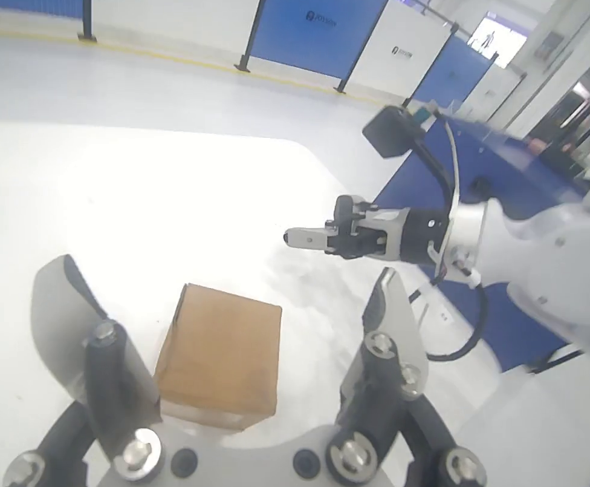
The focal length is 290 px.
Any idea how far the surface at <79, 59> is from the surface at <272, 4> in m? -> 1.81
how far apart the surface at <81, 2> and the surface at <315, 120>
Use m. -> 2.20
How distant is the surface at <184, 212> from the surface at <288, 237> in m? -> 0.17
